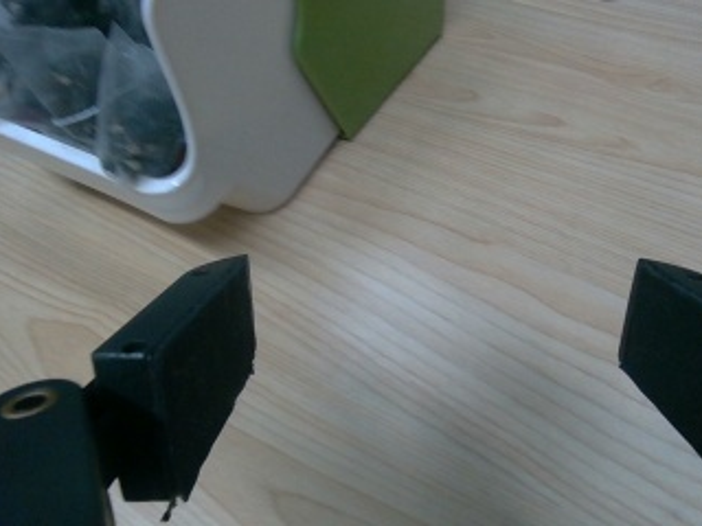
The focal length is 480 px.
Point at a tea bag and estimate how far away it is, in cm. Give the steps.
Pixel: (139, 126)
Edge pixels: (141, 44), (141, 176)
Size in the image = 176 - 44 = 132 px
Actual size ~ 4.2 cm
Distance from the camera = focal length * actual size / size in the image = 480 * 4.2 / 132 = 15.3 cm
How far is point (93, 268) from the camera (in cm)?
21.0
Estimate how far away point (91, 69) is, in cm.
16.0
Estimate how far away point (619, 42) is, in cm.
29.8
